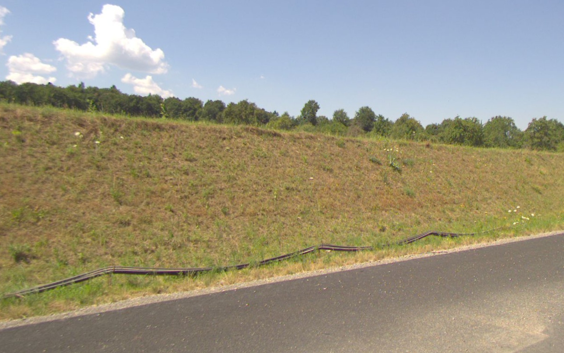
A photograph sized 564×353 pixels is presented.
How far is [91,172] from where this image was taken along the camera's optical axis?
1088 cm

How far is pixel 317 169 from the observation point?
47.6 ft

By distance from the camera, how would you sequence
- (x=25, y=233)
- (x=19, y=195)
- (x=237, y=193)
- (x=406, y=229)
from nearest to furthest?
(x=25, y=233) → (x=19, y=195) → (x=237, y=193) → (x=406, y=229)

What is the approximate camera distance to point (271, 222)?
1132 centimetres

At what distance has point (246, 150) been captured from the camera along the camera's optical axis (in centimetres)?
1395

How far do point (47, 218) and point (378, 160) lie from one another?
35.8 feet

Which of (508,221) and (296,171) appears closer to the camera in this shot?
(296,171)

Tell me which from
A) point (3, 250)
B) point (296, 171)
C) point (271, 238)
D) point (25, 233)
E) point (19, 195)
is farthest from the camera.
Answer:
point (296, 171)

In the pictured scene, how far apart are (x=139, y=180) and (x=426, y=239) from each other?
7.00 m

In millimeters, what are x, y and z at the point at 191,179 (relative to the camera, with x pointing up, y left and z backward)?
(-66, 2179, -11718)

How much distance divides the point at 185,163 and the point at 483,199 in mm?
11345

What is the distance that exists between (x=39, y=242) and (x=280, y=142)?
8.01 m

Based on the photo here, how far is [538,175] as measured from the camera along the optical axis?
859 inches

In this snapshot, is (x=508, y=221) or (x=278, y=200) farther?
(x=508, y=221)

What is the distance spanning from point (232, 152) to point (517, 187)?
13268 mm

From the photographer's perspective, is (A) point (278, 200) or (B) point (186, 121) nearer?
(A) point (278, 200)

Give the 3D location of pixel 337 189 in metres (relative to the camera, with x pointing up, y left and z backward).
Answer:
(-0.37, -1.68, -13.91)

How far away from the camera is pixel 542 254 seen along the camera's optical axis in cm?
839

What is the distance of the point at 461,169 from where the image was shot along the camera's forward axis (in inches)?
747

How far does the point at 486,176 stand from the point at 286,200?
11.3 metres

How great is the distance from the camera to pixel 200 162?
41.4 ft

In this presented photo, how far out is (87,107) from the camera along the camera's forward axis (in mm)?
13571

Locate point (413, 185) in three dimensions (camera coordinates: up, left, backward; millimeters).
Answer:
(-295, -4740, -16116)
